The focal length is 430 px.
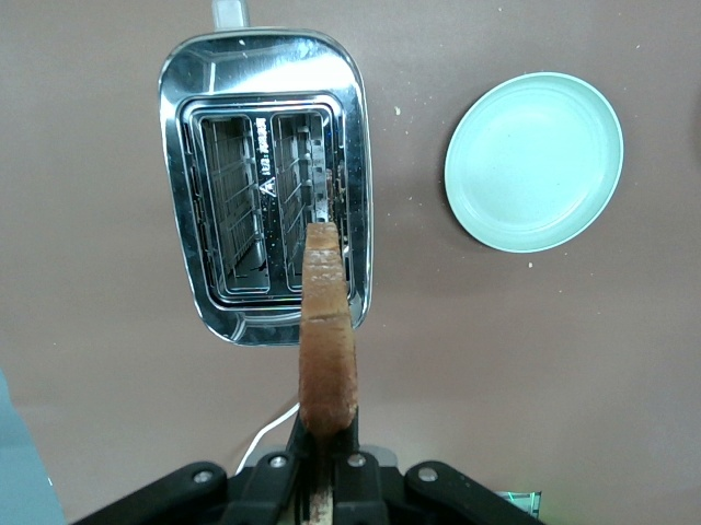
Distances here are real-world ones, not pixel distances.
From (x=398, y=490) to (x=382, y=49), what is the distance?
44.9 cm

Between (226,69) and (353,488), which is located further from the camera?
(226,69)

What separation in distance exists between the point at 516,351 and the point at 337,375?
0.509 meters

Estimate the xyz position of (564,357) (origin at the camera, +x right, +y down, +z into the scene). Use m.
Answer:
(0.293, 0.125, 0.588)

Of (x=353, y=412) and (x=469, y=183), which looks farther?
(x=469, y=183)

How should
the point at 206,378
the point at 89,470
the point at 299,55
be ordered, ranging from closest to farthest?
the point at 299,55 → the point at 206,378 → the point at 89,470

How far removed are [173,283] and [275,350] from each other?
16.0cm

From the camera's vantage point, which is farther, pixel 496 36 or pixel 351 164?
pixel 496 36

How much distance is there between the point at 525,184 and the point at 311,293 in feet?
1.371

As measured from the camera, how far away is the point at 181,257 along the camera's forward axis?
20.99 inches

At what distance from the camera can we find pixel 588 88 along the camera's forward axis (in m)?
0.442

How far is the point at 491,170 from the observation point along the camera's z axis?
490 millimetres

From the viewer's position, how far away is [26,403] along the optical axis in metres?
0.612

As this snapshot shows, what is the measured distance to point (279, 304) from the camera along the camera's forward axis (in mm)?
353

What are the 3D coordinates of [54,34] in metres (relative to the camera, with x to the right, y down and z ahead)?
(-0.317, -0.246, 0.445)

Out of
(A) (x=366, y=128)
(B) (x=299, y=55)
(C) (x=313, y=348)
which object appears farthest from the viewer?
(A) (x=366, y=128)

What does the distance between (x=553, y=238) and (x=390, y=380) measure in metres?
0.285

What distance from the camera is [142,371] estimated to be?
59.4 cm

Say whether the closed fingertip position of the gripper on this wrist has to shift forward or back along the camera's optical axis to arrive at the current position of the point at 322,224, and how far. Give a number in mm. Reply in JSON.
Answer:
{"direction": "forward", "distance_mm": 53}

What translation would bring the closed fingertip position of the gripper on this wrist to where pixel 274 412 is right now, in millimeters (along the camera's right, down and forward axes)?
(-106, 151, 455)

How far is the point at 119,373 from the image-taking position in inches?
23.42

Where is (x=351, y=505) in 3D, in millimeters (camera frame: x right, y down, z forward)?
(-1, 52, 91)

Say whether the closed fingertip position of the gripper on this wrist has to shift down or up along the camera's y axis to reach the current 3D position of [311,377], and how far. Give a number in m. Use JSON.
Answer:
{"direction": "up", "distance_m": 0.027}

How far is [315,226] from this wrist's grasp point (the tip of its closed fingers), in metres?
0.097

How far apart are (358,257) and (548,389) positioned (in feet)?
1.384

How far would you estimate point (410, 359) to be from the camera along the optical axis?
0.588 metres

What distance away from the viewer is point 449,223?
1.704 ft
